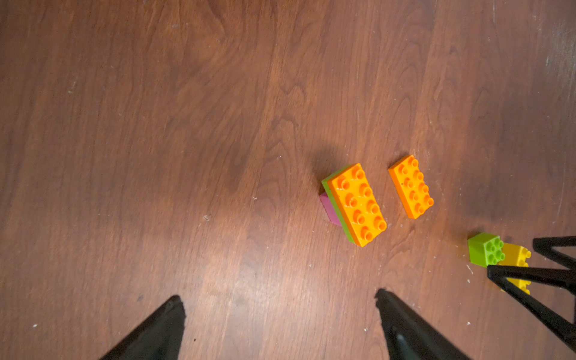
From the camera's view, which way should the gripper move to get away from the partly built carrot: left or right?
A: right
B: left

B: left

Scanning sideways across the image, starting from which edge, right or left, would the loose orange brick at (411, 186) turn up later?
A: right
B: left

B: left

